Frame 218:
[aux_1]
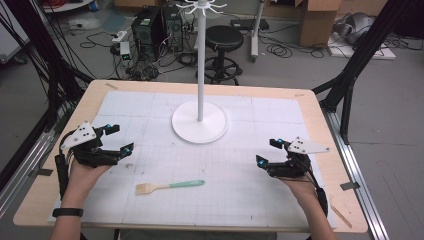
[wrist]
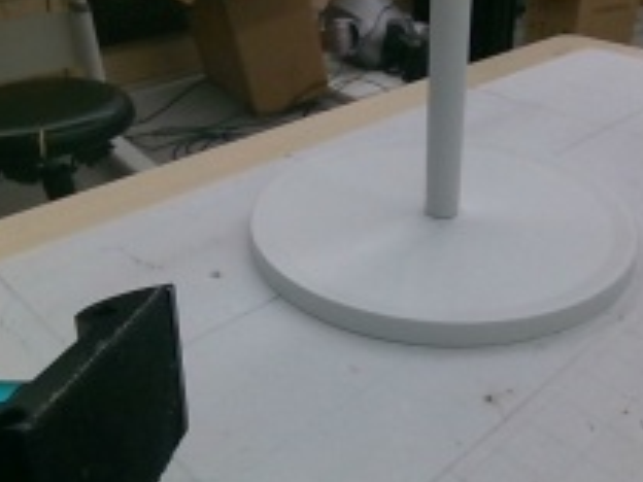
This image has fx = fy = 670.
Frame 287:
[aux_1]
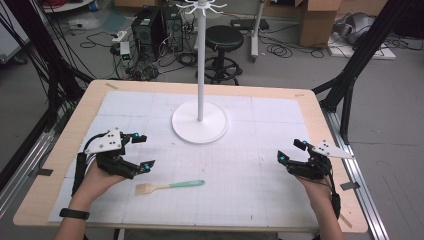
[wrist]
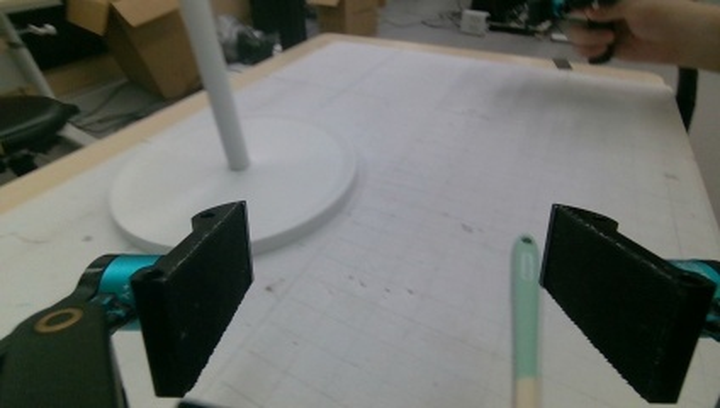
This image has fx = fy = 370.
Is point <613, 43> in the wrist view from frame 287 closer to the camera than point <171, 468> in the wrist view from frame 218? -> No
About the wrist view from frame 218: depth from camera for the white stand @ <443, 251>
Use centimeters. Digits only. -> 33.2
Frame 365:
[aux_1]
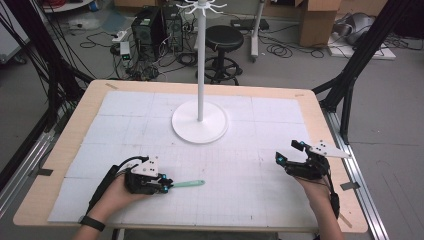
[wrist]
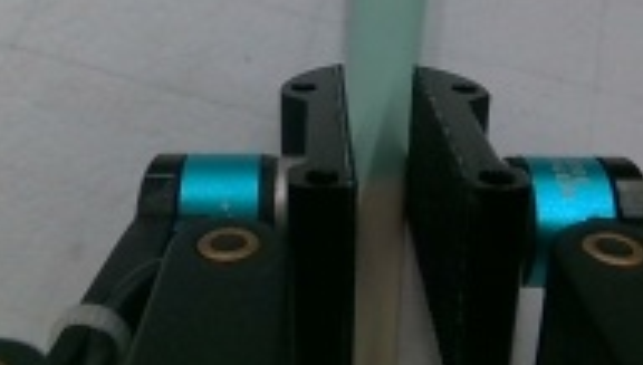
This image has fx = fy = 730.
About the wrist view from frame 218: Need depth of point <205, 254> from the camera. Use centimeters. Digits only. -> 36.0
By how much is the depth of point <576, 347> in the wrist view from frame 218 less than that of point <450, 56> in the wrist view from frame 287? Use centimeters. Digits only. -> 29.7
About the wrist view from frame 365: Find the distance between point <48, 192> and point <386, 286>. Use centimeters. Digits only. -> 5.4
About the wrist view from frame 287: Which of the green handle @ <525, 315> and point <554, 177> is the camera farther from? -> point <554, 177>
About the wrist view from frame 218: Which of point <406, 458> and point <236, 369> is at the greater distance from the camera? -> point <236, 369>
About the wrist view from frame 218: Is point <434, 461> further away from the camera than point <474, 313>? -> No
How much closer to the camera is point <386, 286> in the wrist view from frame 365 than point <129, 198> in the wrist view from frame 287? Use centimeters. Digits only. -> 19.9
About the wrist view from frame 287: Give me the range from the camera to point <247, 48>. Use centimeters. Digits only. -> 239.6
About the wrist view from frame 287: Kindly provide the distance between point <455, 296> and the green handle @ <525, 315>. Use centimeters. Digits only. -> 4.0
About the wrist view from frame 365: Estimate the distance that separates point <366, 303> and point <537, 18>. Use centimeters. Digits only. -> 6.4
